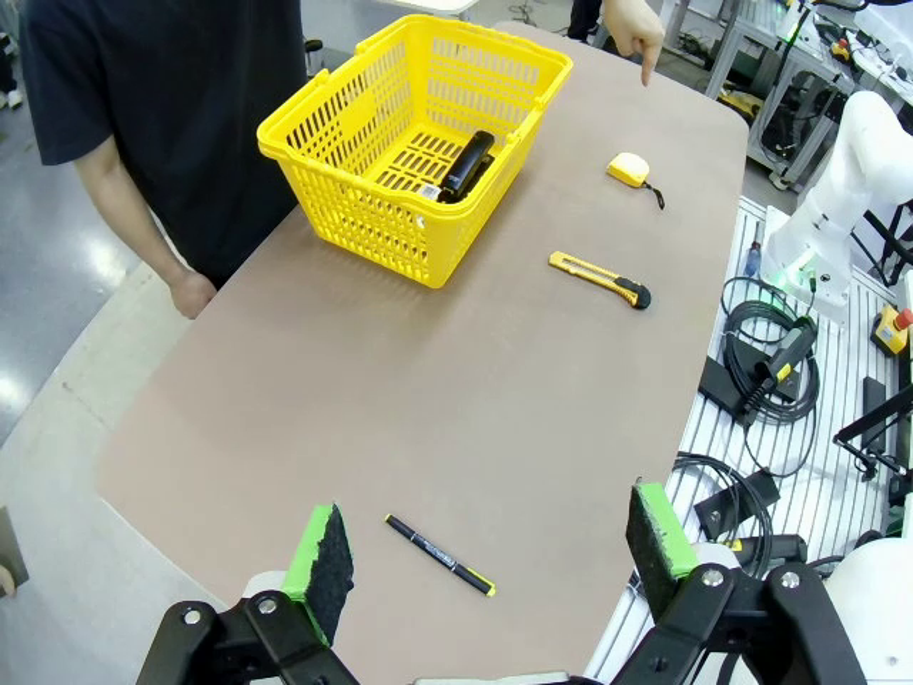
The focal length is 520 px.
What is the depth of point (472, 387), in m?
0.584
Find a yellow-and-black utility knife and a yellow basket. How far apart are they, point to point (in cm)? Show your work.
Yellow-and-black utility knife: at (629, 288), depth ≈ 64.8 cm
Yellow basket: at (375, 129), depth ≈ 68.4 cm
Difference across the image ≈ 41.2 cm
Depth difference = 68.4 - 64.8 = 3.6 cm
Straight-line distance = √(difference across the image² + depth difference²) = √(41.2² + 3.6²) = 41.4 cm
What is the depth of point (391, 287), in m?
0.640
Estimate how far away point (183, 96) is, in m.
0.545
